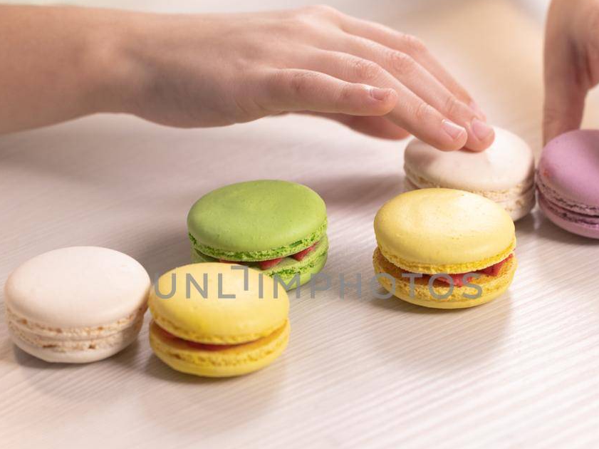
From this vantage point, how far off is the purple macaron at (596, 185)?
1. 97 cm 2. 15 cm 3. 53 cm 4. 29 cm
3.
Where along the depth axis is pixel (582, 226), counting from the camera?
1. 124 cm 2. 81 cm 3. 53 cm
3.
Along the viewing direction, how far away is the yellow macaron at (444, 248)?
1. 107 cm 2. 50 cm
2.
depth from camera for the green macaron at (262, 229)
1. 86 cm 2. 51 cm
2.
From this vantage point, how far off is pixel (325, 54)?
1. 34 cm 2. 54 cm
2.
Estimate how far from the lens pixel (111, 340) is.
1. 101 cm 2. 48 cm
2.
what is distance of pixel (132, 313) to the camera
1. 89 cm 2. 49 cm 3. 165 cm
2.
